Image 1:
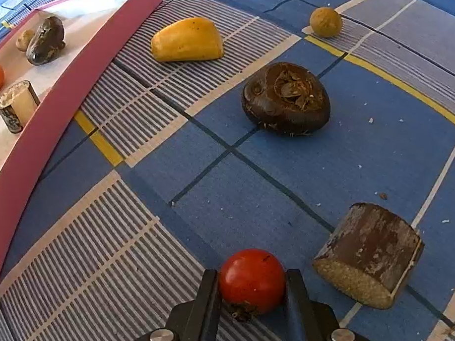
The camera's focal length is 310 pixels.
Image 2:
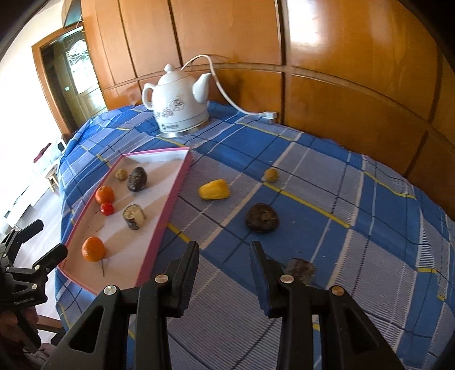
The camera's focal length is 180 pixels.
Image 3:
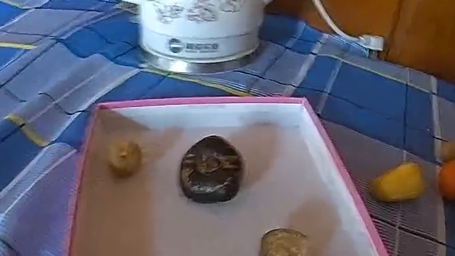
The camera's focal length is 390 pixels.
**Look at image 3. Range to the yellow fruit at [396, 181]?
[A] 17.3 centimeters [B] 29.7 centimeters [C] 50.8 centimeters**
[B] 29.7 centimeters

